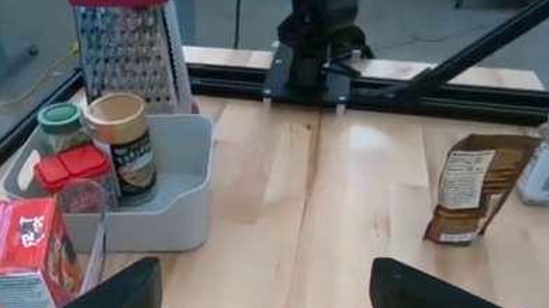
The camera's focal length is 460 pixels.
Measured across, the green-lidded jar at (59,116) comes to 0.038 m.
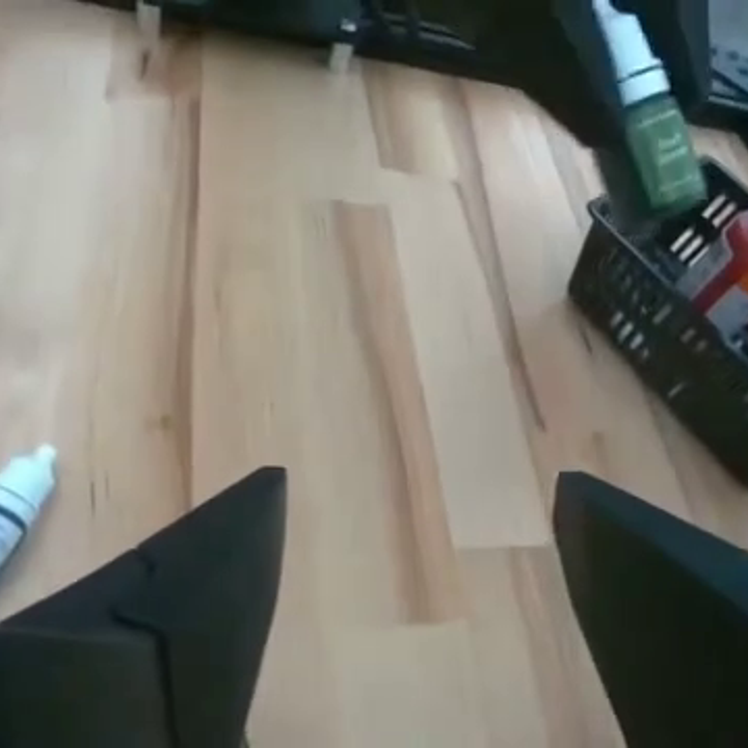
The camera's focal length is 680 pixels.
Measured across, the white cap at (17,491) comes to 0.015 m.
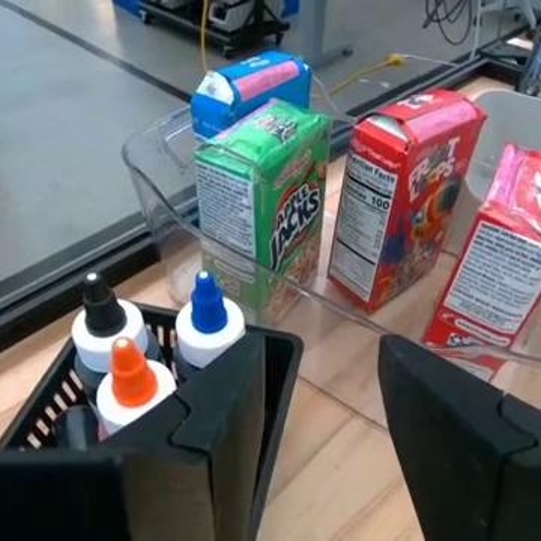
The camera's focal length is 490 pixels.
Measured across, the red cap at (134,377) comes to 0.014 m.
